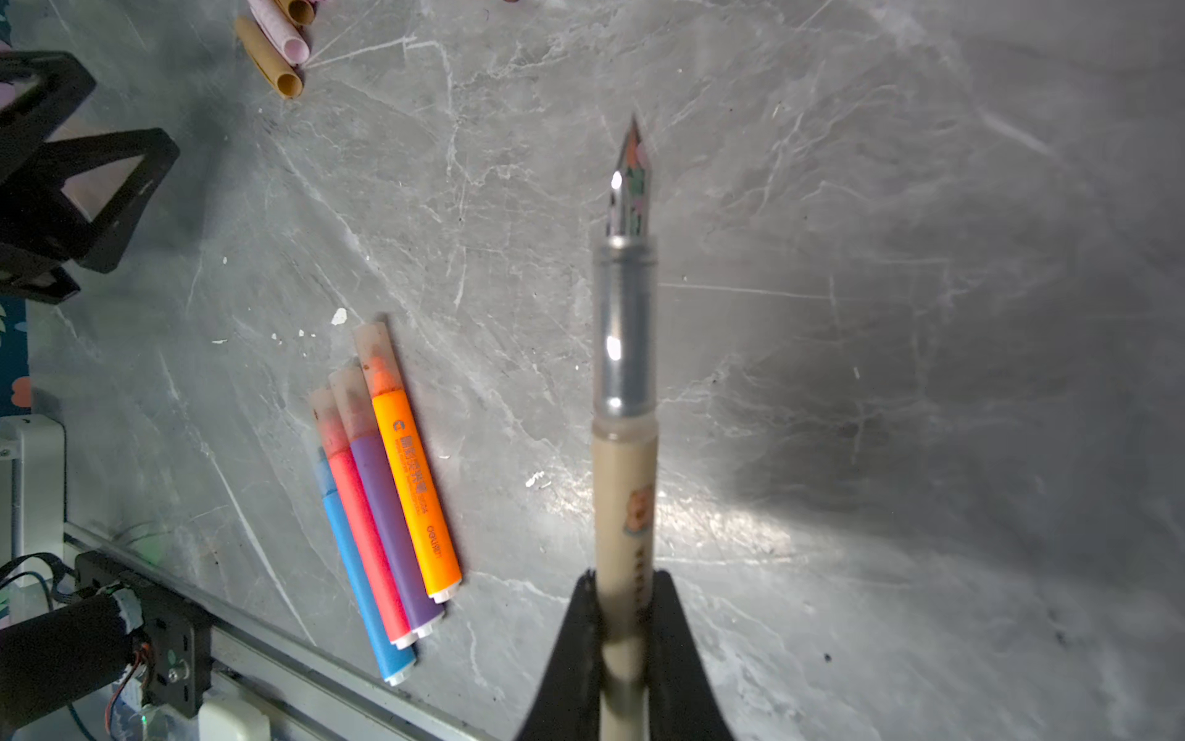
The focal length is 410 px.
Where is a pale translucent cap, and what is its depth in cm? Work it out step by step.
Pixel: (347, 381)
Opposite edges: (343, 368), (363, 437)
Size in the image = √((363 - 343)² + (437 - 368)²) = 72 px
True size ≈ 3.6 cm
Depth = focal length · true size / size in the image = 410 · 3.6 / 72 = 20.5 cm
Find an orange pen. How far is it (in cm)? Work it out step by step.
Pixel: (380, 366)
Opposite edges: (369, 323), (448, 598)
Size in the image = √((448 - 369)² + (598 - 323)²) = 286 px
True size ≈ 13.4 cm
Depth = focal length · true size / size in the image = 410 · 13.4 / 286 = 19.2 cm
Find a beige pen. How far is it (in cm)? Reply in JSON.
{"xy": [636, 498], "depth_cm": 7.0}
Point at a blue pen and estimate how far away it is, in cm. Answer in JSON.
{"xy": [397, 659], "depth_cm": 21.0}
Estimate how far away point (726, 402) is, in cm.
15.3
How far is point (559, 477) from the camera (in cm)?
18.2
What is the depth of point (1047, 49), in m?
0.12
